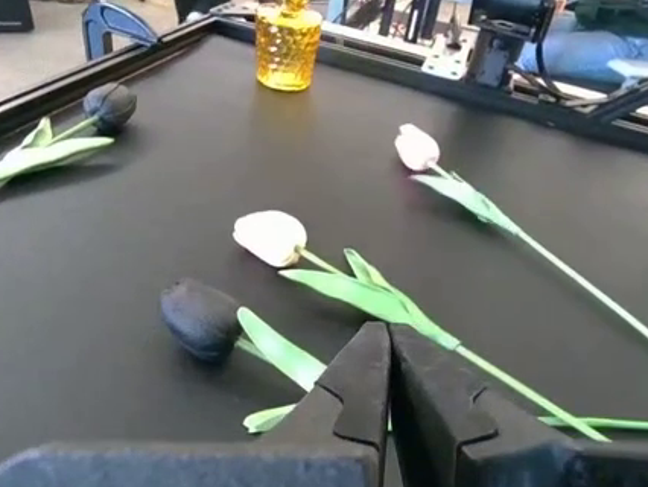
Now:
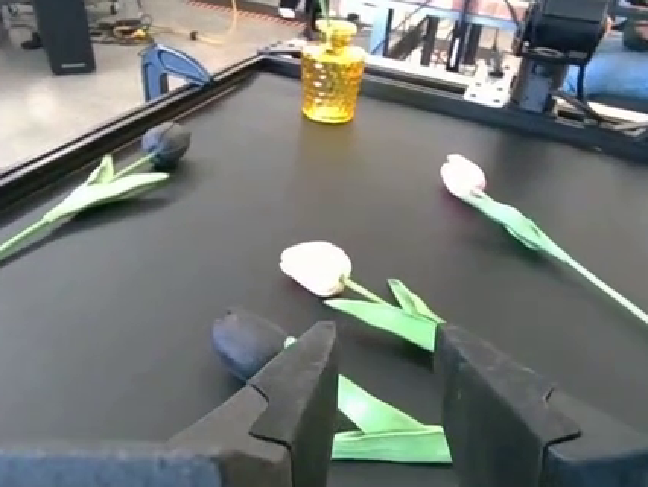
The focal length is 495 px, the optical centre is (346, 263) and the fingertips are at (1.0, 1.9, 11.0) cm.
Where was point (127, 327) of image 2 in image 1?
[68, 299]
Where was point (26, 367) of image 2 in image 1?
out of view
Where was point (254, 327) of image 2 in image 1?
[206, 299]
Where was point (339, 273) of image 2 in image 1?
[295, 243]
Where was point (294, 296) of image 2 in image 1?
[247, 266]
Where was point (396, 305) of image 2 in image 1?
[351, 275]
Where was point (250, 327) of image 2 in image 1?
[201, 299]
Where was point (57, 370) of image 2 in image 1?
out of view
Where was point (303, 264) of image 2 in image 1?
[257, 234]
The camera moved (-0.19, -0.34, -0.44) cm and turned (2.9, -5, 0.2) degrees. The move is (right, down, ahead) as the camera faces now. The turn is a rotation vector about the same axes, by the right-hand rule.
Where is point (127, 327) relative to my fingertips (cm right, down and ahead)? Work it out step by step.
In image 1: (68, 299)
Lens distortion: small
Corrected for the turn = (68, 299) rotated by (-2.9, 5, -0.2) degrees = (121, 323)
Parallax in x = 121 - 127 = -6 px, too small to triangulate
Estimated depth ≈ 29.3 cm
Right of the camera ≈ -13.1 cm
Down from the camera ≈ 3.9 cm
Offset = (right, down, depth) - fingertips = (-13.1, 3.9, 29.3) - (1.0, 1.9, 11.0) = (-14.1, 2.0, 18.3) cm
Between the fingers? no
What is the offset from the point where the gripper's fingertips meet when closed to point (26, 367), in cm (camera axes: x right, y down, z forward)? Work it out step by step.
In image 1: out of view, so can't triangulate
Estimated depth ≈ 26.3 cm
Right of the camera ≈ -17.2 cm
Down from the camera ≈ 5.6 cm
Offset = (right, down, depth) - fingertips = (-17.2, 5.6, 26.3) - (1.0, 1.9, 11.0) = (-18.2, 3.7, 15.3) cm
Between the fingers? no
